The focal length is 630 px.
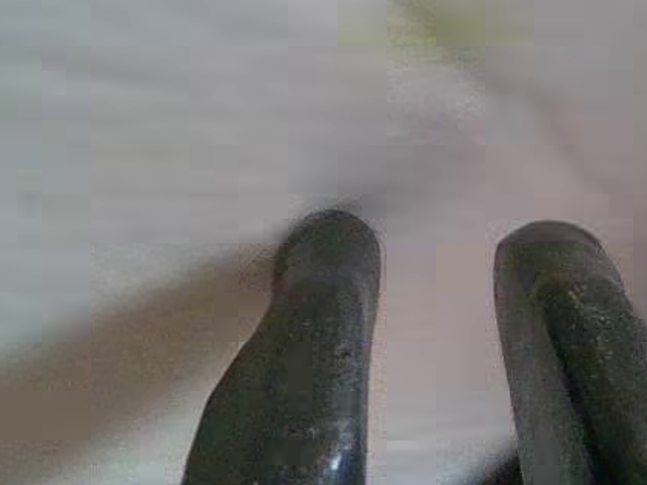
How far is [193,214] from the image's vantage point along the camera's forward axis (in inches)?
3.50

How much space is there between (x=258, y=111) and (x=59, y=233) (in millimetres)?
29

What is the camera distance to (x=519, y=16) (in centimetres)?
9.1

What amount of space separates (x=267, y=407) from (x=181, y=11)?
0.142 ft

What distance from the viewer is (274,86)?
7.9cm

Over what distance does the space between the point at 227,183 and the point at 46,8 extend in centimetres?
3.2

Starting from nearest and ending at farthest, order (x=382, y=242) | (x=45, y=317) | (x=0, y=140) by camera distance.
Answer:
(x=0, y=140), (x=45, y=317), (x=382, y=242)

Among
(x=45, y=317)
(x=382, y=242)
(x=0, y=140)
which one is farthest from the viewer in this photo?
(x=382, y=242)

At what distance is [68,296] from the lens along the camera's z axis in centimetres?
9.0

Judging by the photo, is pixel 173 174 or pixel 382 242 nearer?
pixel 173 174

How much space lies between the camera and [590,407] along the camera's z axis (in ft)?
0.20

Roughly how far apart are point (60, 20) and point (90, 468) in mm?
88

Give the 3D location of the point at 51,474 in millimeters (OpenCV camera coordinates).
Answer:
(-49, 42, 119)

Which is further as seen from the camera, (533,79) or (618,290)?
(533,79)

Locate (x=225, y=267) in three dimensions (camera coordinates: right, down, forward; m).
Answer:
(-0.015, 0.004, 0.099)

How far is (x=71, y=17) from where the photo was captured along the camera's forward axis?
0.215 feet

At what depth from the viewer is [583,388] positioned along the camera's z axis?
0.202ft

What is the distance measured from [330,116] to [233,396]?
41mm

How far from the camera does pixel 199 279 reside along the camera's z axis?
3.88 inches

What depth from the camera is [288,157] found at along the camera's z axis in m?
0.09

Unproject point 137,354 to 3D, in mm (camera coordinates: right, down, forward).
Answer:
(-30, 18, 105)
